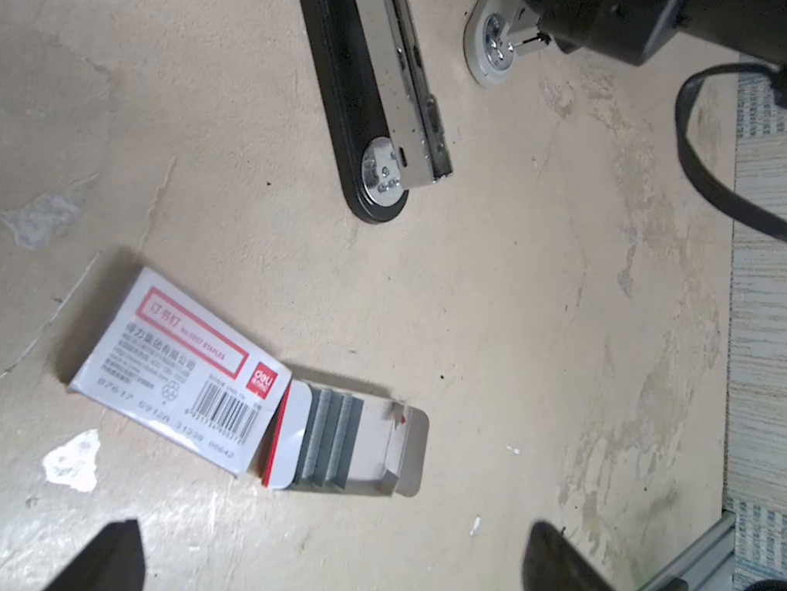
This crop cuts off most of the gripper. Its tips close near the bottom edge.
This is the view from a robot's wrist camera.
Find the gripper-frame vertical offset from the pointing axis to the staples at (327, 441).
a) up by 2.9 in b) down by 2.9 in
b
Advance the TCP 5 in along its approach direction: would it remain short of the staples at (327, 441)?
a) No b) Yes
a
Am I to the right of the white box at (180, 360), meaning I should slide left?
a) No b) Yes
b
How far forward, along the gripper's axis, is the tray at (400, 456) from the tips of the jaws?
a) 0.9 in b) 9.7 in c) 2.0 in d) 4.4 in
d
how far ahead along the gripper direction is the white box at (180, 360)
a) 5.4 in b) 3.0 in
b
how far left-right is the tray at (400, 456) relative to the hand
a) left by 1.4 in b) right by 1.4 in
b
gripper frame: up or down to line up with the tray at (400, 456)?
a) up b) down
b
